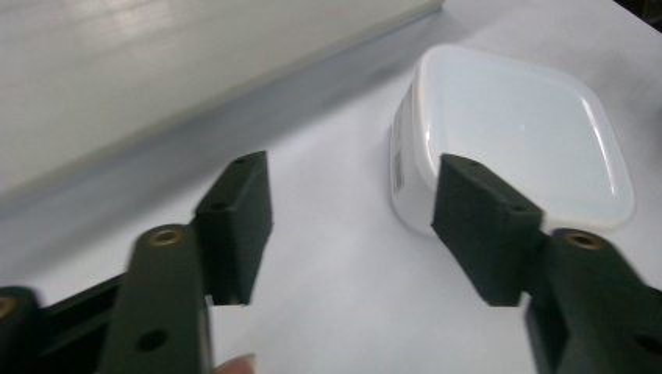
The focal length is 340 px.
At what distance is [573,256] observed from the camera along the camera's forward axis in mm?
68

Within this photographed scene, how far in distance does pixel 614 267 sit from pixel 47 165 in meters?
0.237

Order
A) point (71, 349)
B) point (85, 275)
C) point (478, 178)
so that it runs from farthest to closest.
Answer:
point (85, 275) → point (478, 178) → point (71, 349)

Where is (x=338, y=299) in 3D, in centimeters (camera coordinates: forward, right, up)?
(19.2, 0.4, -6.4)

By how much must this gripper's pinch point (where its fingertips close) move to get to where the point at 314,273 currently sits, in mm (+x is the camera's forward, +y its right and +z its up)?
(89, -14, -55)

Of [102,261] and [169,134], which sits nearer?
[102,261]

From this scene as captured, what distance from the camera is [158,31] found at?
23.3 cm

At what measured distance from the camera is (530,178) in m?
0.176

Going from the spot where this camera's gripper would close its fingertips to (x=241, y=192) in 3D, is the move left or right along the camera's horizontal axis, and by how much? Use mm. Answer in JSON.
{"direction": "left", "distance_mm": 27}

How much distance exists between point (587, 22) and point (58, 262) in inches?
21.13

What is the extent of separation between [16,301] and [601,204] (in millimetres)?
232

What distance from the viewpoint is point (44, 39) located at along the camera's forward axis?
8.36 inches

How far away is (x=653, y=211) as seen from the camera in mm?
275

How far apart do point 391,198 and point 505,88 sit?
0.097m

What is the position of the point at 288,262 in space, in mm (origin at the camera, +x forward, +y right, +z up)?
(196, -25, -44)

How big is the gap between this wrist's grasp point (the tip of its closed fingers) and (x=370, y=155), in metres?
0.138

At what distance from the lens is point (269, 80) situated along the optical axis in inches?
9.47

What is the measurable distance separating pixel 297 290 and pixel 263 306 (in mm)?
20

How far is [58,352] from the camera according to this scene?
61 mm

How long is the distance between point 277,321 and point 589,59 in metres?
0.402

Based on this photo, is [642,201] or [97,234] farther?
[642,201]

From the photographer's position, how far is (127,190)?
7.72 inches

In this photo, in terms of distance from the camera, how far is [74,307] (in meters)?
0.067

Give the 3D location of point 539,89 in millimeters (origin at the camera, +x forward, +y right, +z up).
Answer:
(211, 131, 61)

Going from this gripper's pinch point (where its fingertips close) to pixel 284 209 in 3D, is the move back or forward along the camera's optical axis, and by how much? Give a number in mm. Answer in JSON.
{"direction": "forward", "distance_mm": 103}

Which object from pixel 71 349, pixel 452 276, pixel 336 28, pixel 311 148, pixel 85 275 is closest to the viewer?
pixel 71 349
